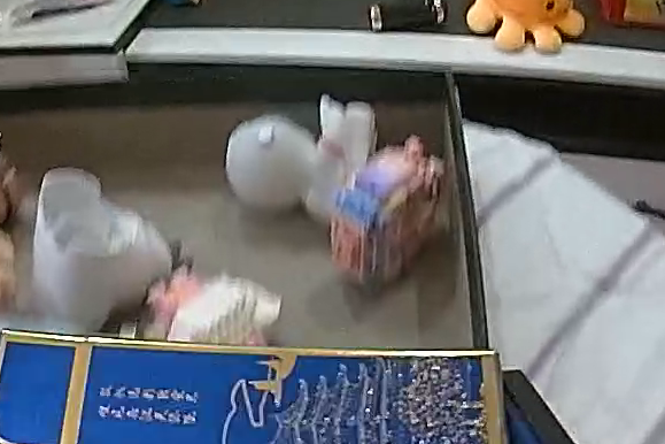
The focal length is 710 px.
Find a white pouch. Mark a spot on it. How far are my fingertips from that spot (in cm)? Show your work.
Where the fingertips would meet: at (241, 391), depth ≈ 12.9 cm
White pouch: at (87, 240), depth ≈ 26.7 cm
Forward = object depth - fingertip depth = 26.7 - 12.9 = 13.8 cm
Right of the fingertips ≈ -5.8 cm
Down from the fingertips ≈ -1.9 cm
Total distance = sqrt(forward^2 + right^2 + down^2) = sqrt(13.8^2 + (-5.8)^2 + (-1.9)^2) = 15.1 cm
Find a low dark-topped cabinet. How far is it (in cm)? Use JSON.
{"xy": [594, 63], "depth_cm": 95.1}
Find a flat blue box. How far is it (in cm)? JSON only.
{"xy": [242, 415], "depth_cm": 9.7}
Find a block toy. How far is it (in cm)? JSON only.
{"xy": [388, 206], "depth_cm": 26.8}
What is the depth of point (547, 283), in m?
0.28
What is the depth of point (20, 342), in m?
0.11
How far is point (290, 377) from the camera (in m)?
0.10
